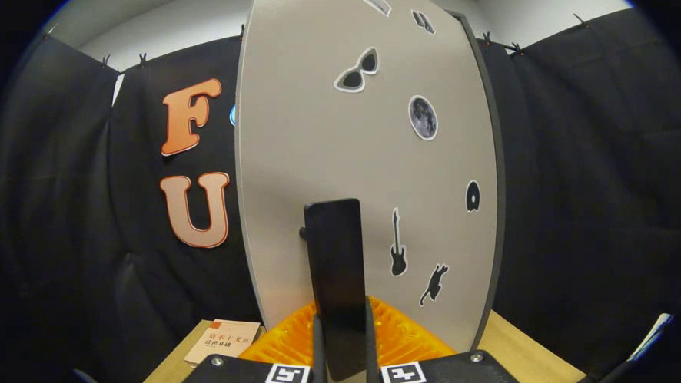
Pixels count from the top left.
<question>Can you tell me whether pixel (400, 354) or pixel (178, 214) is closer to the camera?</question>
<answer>pixel (400, 354)</answer>
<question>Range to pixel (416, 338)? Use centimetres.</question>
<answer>9.0 cm</answer>
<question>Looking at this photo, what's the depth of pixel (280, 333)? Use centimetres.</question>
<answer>9.9 cm</answer>
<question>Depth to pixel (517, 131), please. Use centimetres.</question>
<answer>81.5 cm</answer>
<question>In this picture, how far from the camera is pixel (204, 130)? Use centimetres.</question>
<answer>77.7 cm</answer>
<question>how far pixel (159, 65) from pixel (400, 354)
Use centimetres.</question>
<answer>140.1 cm</answer>
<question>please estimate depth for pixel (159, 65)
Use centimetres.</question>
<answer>82.2 cm</answer>
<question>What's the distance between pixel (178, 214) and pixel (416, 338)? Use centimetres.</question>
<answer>89.1 cm</answer>
